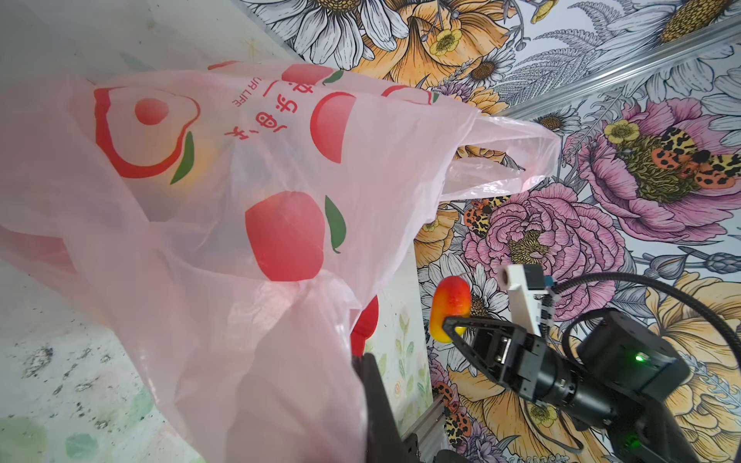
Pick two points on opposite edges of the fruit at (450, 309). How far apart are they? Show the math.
Actual size ≈ 4.8 cm
Edges: (431, 306), (470, 313)
Size in pixels = sqrt((470 - 431)^2 + (313 - 306)^2) = 40 px
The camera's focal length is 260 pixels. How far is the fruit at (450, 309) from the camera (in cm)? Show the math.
Distance from the camera = focal length * actual size / size in pixels = 260 * 4.8 / 40 = 31.2 cm
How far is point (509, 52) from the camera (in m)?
0.591
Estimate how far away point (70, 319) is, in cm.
20.6
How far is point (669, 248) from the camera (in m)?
0.571
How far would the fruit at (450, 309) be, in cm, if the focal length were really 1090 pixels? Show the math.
Distance from the camera = focal length * actual size / size in pixels = 1090 * 4.8 / 40 = 130.8 cm
